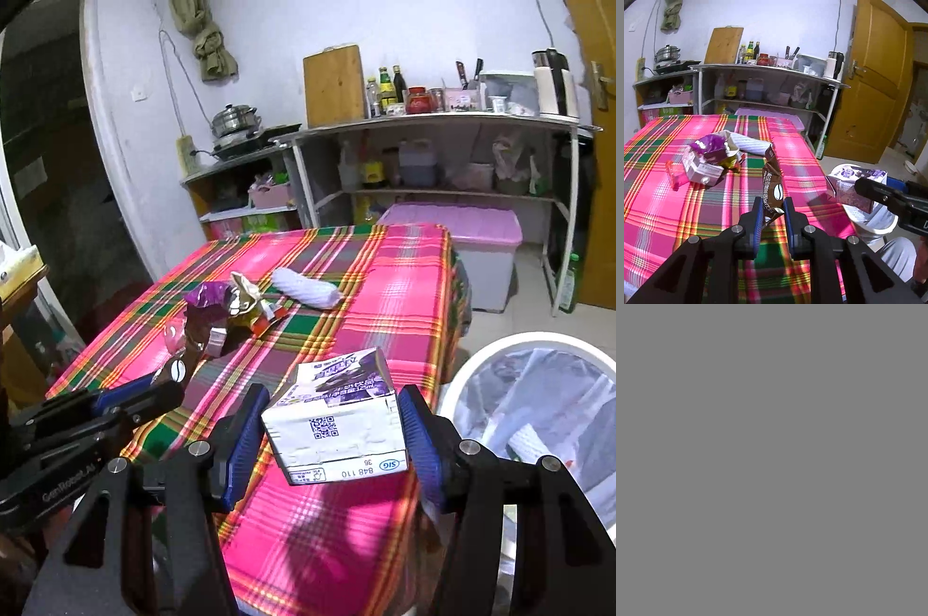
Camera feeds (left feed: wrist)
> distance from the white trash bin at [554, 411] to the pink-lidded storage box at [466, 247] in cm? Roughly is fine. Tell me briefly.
71 cm or so.
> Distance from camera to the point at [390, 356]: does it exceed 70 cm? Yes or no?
No.
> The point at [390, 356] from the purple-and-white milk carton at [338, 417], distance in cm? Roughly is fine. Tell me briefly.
Roughly 18 cm in a straight line.
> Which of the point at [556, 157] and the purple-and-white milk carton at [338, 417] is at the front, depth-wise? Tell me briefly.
The purple-and-white milk carton at [338, 417], I think.
